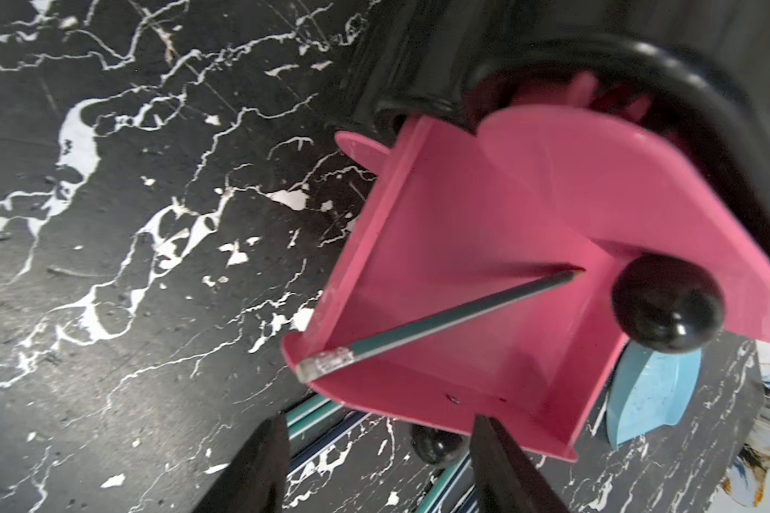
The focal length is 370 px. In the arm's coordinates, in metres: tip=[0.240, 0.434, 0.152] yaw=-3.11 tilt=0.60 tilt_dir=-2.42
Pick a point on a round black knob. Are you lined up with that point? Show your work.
Round black knob: pixel (666, 304)
Spot straight below the gripper: (332, 370)
Offset right in the picture ≈ 0.093 m
Offset up in the picture ≈ 0.026 m
Picture right, in the arm's axes = (cos(yaw), sin(yaw)) = (cos(-3.11), sin(-3.11)) = (-1.000, -0.032)
Picture up, in the arm's axes = (-sin(yaw), cos(yaw)) = (0.032, -1.000)
Move = offset right × picture right + offset up × picture up = 0.093 × (-1.000, -0.032) + 0.026 × (0.032, -1.000) = (-0.092, -0.029) m
Goal = tip + move = (0.240, 0.434) + (-0.092, -0.029) = (0.148, 0.405) m
Length of the move = √((-0.092)² + (-0.029)²) = 0.096 m
Lined up (within 0.02 m)? 0.096 ≥ 0.02, so no
